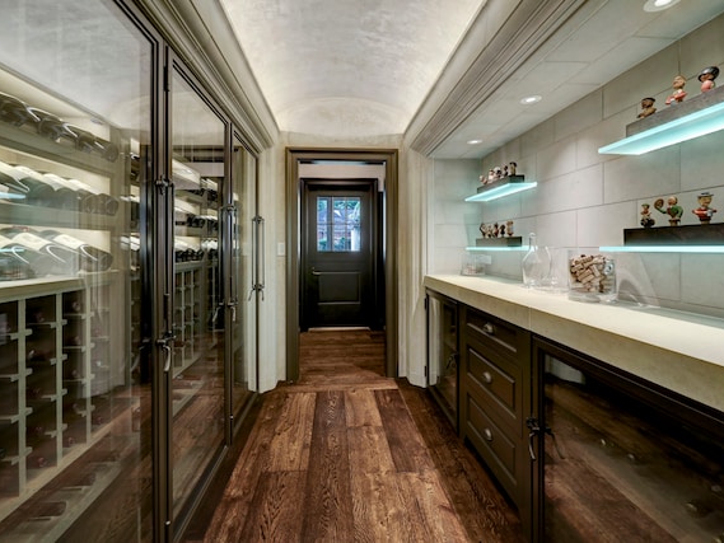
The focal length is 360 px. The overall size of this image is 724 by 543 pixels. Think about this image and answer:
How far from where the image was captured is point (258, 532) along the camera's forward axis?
5.04 ft

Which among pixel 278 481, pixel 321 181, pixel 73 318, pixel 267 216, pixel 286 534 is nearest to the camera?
pixel 73 318

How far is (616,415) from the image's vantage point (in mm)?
1043

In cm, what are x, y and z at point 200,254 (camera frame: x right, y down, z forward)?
(-78, -8, 172)

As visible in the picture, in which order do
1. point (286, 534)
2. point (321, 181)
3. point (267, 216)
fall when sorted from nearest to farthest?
point (286, 534) → point (267, 216) → point (321, 181)

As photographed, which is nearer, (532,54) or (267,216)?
(532,54)

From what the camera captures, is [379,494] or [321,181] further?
[321,181]

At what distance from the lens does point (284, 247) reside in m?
3.20

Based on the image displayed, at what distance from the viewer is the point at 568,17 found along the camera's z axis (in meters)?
1.21

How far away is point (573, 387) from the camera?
3.96 ft

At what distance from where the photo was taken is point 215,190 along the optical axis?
75.8 inches

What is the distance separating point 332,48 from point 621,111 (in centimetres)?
181

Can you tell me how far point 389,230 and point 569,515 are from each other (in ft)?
8.10

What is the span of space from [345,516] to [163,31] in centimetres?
208

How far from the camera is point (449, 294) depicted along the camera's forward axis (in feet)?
7.73

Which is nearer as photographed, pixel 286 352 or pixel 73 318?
pixel 73 318

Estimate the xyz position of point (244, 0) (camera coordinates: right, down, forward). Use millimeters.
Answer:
(-636, -1466, 1951)

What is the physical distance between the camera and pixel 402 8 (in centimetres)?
206

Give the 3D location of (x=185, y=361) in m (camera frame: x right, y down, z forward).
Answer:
(-0.79, 0.40, 1.60)

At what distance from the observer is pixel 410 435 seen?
2355 mm

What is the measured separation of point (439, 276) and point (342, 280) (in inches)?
118

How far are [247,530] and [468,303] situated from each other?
150 cm

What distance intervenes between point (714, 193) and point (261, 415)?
2.73m
